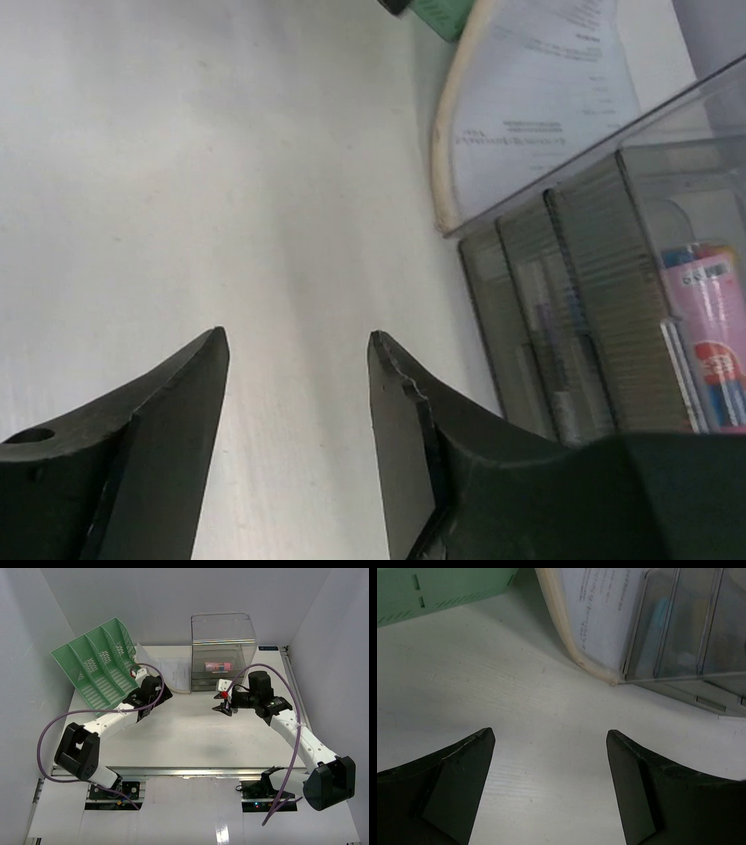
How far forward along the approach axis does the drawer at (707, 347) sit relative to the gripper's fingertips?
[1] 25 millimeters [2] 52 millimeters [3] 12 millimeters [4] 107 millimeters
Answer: [2] 52 millimeters
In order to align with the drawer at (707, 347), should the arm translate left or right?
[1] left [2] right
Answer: [2] right
